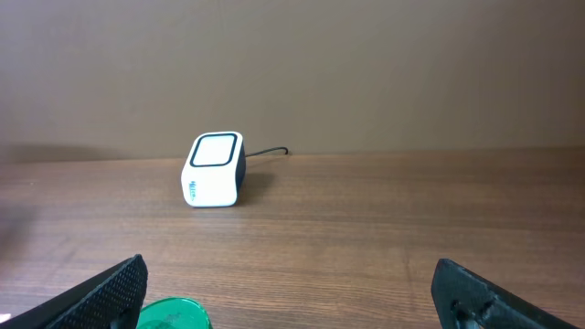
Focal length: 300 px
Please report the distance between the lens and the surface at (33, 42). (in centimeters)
62.3
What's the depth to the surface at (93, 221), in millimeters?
482
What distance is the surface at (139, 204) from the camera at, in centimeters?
51.7
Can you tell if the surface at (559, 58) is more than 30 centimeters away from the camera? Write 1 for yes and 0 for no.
1
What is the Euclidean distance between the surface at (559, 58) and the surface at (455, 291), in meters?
0.623
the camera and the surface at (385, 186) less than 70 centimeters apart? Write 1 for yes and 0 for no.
1
